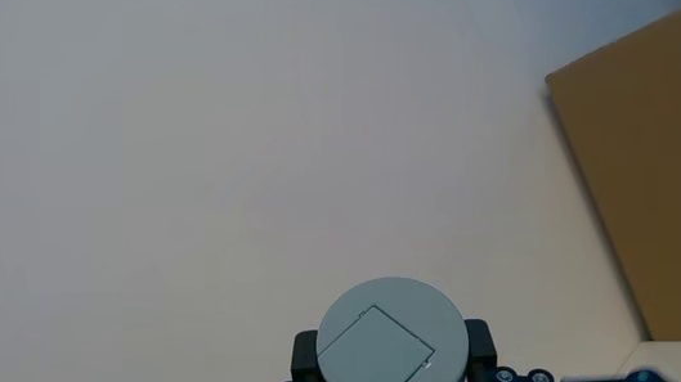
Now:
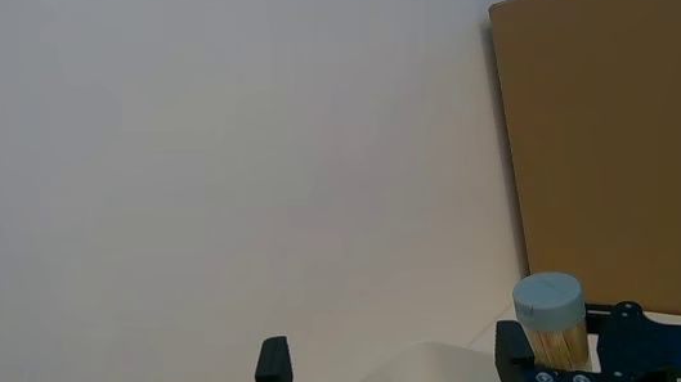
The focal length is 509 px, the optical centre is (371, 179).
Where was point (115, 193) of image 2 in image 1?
[269, 314]
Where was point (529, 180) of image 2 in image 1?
[622, 230]
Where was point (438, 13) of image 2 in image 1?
[500, 97]
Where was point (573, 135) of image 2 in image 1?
[655, 180]
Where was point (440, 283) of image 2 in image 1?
[556, 346]
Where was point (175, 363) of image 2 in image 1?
out of view
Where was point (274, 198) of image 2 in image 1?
hidden
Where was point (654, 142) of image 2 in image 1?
out of view
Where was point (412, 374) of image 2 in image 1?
out of view
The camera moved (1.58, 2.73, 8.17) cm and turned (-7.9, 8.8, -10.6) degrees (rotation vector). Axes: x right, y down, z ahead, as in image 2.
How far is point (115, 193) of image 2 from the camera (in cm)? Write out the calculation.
Match in image 1: (269, 314)
Lens distortion: small
Without the rotation = (269, 314) rotated by (7.9, -8.8, 10.6) degrees = (171, 217)
Shift in x = 171 - 115 = 56 px
Pixels from centre = 171 - 371 = -200 px
Depth = (focal length * move right - pixels from centre * move ahead) / shift = (509 * 1.58 - (-200) * 8.17) / 56 = (804.22 - (-1634)) / 56 = 2438.22 / 56 = 43.5 cm
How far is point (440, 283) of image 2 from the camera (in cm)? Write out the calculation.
Match in image 1: (556, 346)
Lens distortion: small
Without the rotation = (556, 346) rotated by (7.9, -8.8, 10.6) degrees = (442, 288)
Shift in y = 288 - 283 = 5 px, too small to triangulate
Depth by eye: about 74.1 cm
